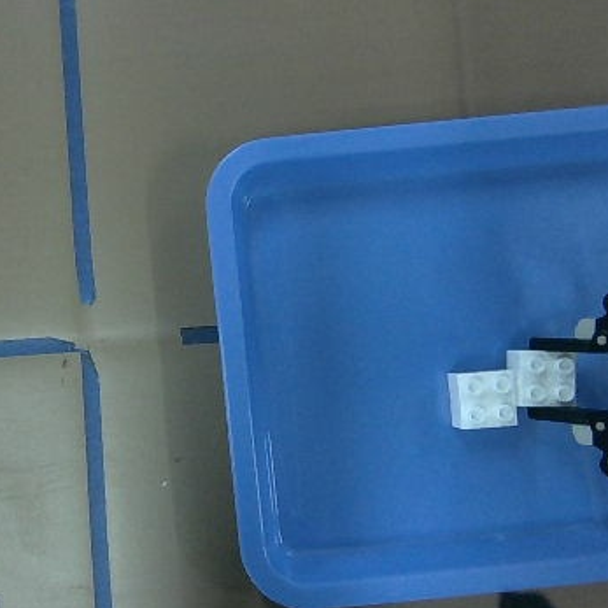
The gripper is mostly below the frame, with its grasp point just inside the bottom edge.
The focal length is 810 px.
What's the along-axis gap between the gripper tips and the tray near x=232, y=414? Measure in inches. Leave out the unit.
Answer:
11.6
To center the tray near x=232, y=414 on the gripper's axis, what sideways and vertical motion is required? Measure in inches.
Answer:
0.4 right, then 1.3 down
